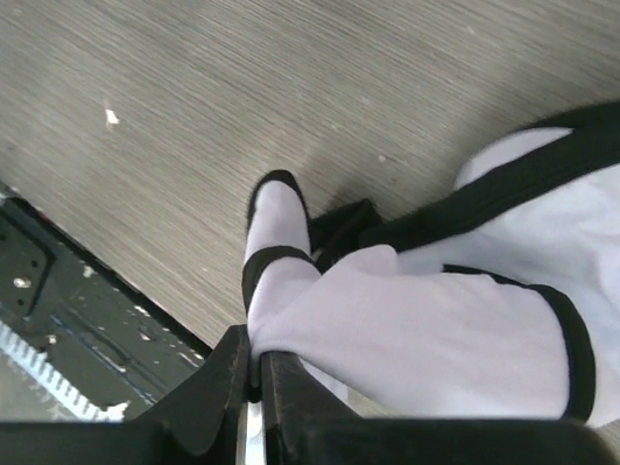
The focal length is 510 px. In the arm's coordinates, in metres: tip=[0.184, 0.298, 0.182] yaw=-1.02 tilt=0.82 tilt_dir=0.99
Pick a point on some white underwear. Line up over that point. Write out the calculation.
White underwear: pixel (428, 339)
Going straight down, the gripper lands at: (374, 265)
Gap right in the picture ≈ 0.048 m
Gap up in the picture ≈ -0.002 m
Picture right, in the arm's axes = (cos(yaw), sin(yaw)) = (cos(-1.02), sin(-1.02)) = (0.523, -0.852)
Picture up, in the arm's axes = (-sin(yaw), cos(yaw)) = (0.852, 0.523)
Move = gap right × picture right + gap up × picture up = 0.048 × (0.523, -0.852) + (-0.002) × (0.852, 0.523) = (0.023, -0.042) m
Target = tip + move = (0.184, 0.298) + (0.023, -0.042) = (0.207, 0.256) m
Distance to move = √(0.023² + (-0.042)²) = 0.048 m
Already lined up (within 0.02 m)? 0.048 ≥ 0.02, so no
